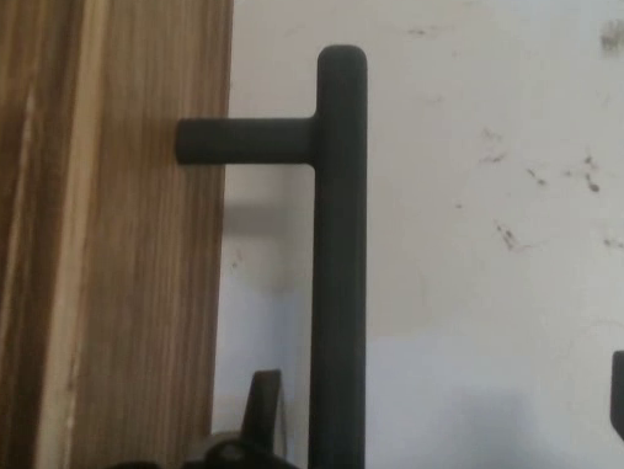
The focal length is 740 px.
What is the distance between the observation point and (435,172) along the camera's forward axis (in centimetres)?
27.4

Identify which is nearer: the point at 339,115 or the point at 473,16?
the point at 339,115

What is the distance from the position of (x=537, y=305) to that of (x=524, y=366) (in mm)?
21

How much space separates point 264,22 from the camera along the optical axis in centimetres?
30.0

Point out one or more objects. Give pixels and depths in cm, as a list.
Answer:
- handle [340, 270]: 19.7 cm

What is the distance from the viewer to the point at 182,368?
224mm

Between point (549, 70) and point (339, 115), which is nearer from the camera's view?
point (339, 115)

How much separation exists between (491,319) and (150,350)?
0.122m

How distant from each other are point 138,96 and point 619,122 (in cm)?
17.4

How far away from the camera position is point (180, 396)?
22.1 cm

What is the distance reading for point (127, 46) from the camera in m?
0.181

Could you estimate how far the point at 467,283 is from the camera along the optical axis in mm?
262

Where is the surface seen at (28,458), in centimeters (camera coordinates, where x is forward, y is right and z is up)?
(13.7, -5.2, -4.1)

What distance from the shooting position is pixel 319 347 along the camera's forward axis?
0.194 metres

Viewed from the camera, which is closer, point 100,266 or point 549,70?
point 100,266

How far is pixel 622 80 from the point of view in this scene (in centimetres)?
27.4

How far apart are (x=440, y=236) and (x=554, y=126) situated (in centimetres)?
5.8

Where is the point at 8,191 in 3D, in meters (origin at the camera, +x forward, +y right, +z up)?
(0.145, -0.059, 0.008)
